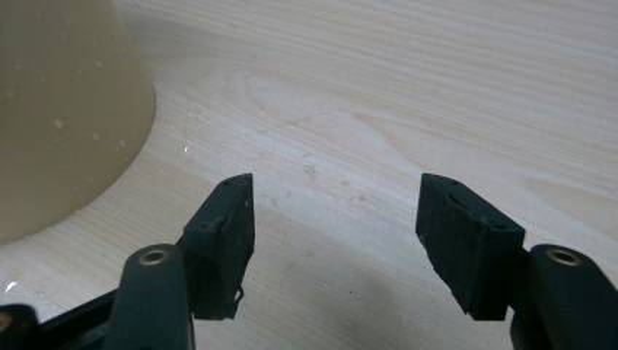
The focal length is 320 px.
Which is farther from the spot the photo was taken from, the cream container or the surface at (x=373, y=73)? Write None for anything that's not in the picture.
the surface at (x=373, y=73)
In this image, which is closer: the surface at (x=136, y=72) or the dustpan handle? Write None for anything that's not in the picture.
None
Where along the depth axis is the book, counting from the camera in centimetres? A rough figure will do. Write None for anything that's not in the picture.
None
